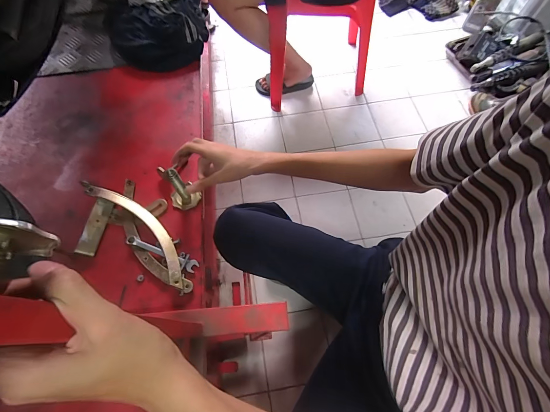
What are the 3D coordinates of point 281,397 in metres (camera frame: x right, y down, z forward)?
(0.018, 0.567, 0.839)

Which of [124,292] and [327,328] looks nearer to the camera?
[124,292]

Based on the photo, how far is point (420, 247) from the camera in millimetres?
420

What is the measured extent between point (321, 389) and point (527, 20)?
174.3 cm

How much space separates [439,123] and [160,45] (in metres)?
1.155

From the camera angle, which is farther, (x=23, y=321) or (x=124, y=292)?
(x=124, y=292)

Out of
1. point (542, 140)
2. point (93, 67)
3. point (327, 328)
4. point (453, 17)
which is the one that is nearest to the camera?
point (542, 140)

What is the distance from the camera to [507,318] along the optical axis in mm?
245

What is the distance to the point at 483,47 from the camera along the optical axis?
1265 millimetres

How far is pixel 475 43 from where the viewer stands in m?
1.276

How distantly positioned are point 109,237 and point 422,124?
1.254 meters

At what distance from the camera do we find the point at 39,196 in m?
0.565

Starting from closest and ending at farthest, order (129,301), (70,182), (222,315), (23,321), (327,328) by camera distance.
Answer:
(23,321)
(222,315)
(129,301)
(70,182)
(327,328)

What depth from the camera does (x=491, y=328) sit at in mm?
263

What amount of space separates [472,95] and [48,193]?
5.297 ft

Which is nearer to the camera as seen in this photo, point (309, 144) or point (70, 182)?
point (70, 182)

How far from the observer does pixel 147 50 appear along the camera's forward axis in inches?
26.86

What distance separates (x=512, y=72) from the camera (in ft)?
4.094

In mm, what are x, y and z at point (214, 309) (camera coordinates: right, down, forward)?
(-91, 157, 427)

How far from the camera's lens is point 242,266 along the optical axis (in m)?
0.561

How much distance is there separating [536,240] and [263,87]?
1.258 metres

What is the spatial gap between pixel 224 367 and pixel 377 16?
1839 millimetres

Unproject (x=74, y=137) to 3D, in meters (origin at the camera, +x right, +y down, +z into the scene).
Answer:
(-0.442, -0.151, 0.625)
